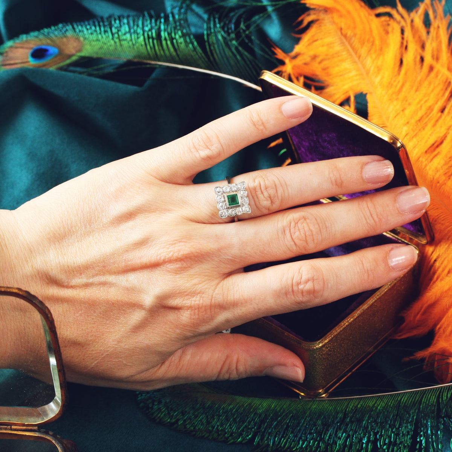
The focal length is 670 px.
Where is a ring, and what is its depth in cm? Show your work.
Position in the image: (232, 199)
Edge pixels: (226, 177), (236, 216)
Size in pixels = √((236 − 226)² + (216 − 177)²) = 40 px
Physical size ≈ 1.6 cm
Depth = focal length × physical size / size in pixels = 670 × 1.6 / 40 = 26.8 cm
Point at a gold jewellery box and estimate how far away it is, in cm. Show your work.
Position in the image: (361, 311)
Edge pixels: (336, 385), (345, 110)
Size in pixels = √((345 − 336)² + (385 − 110)²) = 275 px
Physical size ≈ 11.3 cm
Depth = focal length × physical size / size in pixels = 670 × 11.3 / 275 = 27.5 cm
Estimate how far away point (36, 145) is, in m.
0.33
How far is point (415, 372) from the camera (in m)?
0.28
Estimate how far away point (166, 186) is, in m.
0.27
